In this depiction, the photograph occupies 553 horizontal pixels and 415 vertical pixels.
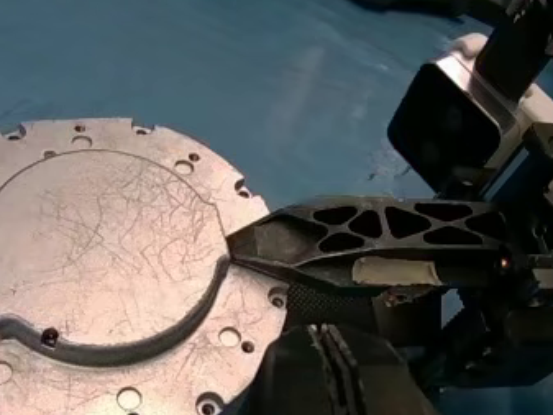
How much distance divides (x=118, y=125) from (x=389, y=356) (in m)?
0.13

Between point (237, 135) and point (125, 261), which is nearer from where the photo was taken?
point (125, 261)

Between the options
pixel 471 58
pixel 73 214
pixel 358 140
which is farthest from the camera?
pixel 358 140

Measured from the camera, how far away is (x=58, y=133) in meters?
0.18

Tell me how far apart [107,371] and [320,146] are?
9.61 inches

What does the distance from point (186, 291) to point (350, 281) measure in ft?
0.13

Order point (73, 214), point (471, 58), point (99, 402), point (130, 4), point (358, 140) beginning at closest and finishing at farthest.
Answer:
point (99, 402)
point (73, 214)
point (471, 58)
point (358, 140)
point (130, 4)

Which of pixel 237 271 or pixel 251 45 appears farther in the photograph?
pixel 251 45

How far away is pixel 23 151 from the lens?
0.17 meters

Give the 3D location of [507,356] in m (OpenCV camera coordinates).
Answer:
(0.063, 0.041, 0.173)

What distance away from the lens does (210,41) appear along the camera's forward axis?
448 millimetres

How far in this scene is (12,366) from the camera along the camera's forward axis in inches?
5.38

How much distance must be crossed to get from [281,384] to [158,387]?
2.91 inches

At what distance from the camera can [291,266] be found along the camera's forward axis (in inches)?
6.28

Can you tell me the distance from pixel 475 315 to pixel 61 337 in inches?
4.36

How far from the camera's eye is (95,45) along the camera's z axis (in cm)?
37.9

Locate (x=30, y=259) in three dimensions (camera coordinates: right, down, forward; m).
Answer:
(-0.057, 0.012, 0.148)

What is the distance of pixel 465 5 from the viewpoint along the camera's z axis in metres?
0.78

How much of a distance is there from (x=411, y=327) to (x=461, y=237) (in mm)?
37

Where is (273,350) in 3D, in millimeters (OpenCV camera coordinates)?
(0, 19, 84)

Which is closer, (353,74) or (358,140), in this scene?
(358,140)

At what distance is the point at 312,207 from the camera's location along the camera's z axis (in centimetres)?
17.1

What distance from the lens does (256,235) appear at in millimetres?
164
